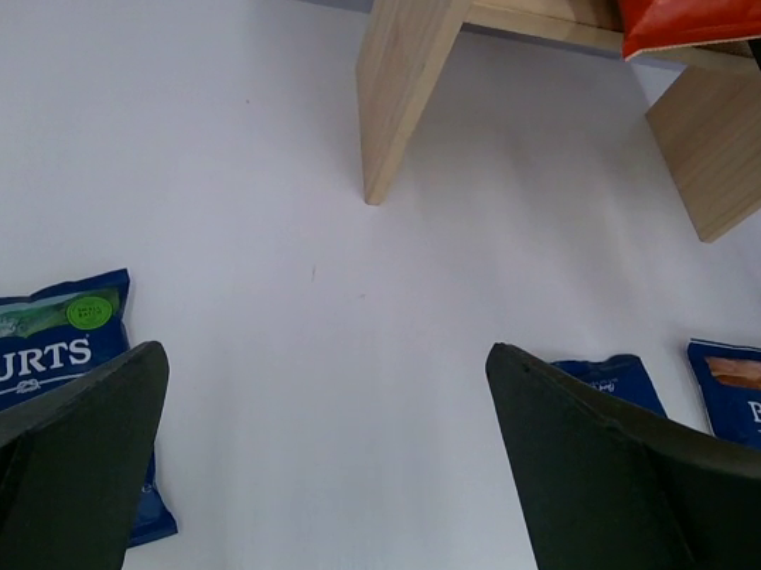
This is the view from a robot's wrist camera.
measured fingertip distance to the bag at pixel (2, 350): 31 centimetres
